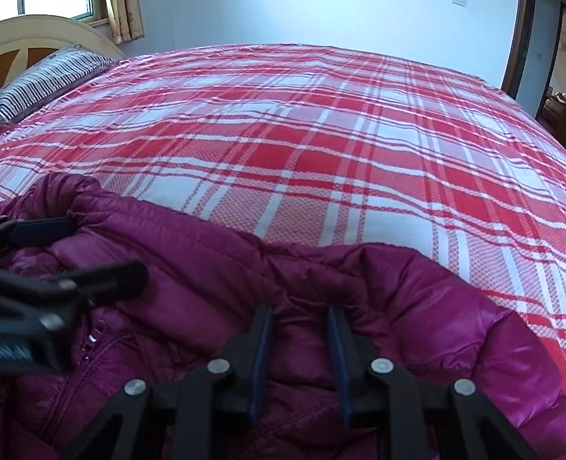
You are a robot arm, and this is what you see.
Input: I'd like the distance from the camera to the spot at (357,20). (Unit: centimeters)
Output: Its depth is about 106.5 cm.
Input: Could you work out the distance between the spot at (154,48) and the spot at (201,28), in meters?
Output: They're about 0.347 m apart.
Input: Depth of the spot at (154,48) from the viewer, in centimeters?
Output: Maybe 134.9 cm.
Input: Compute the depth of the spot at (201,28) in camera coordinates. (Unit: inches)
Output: Roughly 49.8 in from the viewpoint.
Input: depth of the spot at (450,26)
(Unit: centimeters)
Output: It's roughly 92.0 cm from the lens.
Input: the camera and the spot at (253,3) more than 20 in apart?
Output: Yes.
